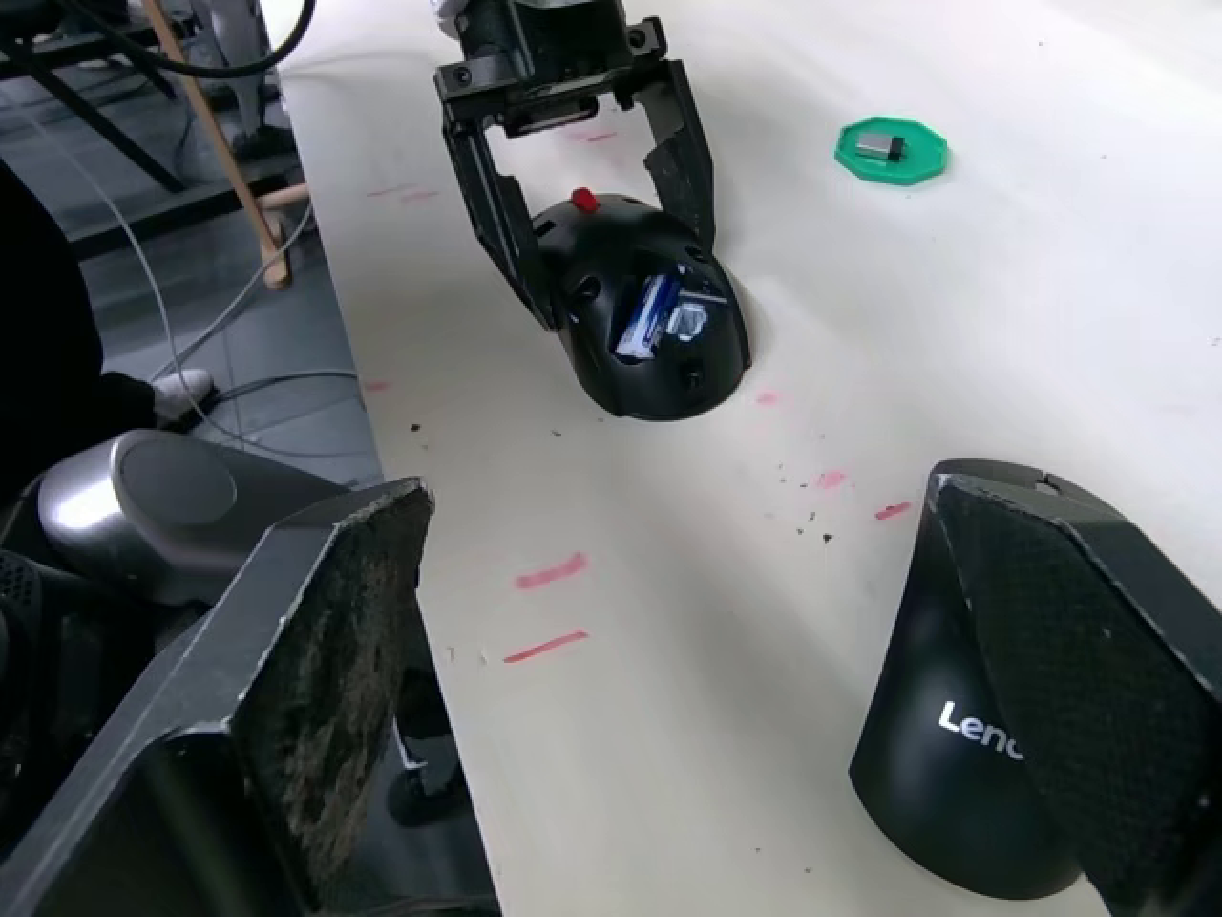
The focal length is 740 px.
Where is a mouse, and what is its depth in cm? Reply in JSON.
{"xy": [652, 329], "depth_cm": 23.6}
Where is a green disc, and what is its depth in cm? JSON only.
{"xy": [927, 153], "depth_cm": 31.0}
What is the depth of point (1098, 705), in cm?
6.9
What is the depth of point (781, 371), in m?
0.25
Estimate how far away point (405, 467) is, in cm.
23.6
